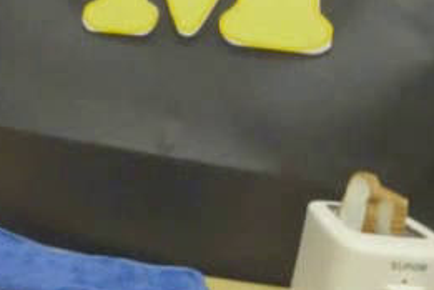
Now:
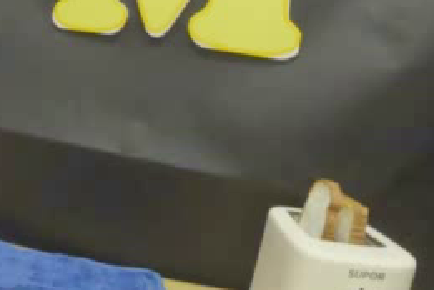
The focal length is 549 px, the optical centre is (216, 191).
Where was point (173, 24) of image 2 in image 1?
[204, 22]
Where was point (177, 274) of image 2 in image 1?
[218, 271]
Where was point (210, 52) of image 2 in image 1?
[242, 49]
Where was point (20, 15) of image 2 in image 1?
[51, 20]
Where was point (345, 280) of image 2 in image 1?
[387, 273]
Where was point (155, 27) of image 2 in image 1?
[186, 26]
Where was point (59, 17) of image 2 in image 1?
[89, 20]
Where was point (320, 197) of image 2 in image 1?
[359, 190]
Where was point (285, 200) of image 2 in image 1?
[324, 194]
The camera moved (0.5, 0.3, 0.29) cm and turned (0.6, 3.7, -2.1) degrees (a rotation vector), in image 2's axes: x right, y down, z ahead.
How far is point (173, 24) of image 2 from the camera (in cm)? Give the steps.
In image 1: (204, 22)
Lens distortion: too large to triangulate
Depth by eye ≈ 68.7 cm
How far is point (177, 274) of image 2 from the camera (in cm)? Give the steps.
In image 1: (218, 271)
Lens distortion: too large to triangulate
Depth by eye ≈ 75.3 cm
